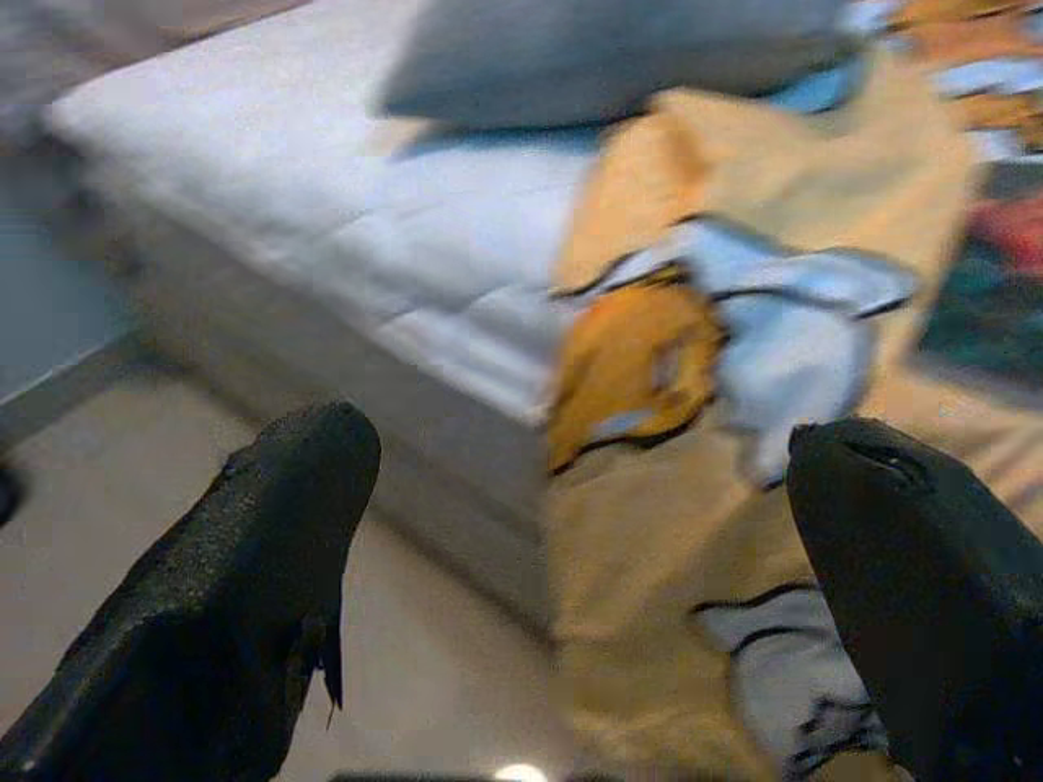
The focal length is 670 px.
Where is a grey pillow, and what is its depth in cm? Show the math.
Location: (486, 64)
Edges: (396, 64), (827, 64)
Size in the image = 827 - 396 = 431 px
Real size ≈ 36.9 cm
Distance from the camera = focal length · real size / size in the image = 670 · 36.9 / 431 = 57.4 cm
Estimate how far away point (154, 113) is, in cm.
92.4
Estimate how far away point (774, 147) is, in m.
0.44
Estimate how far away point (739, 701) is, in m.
0.45
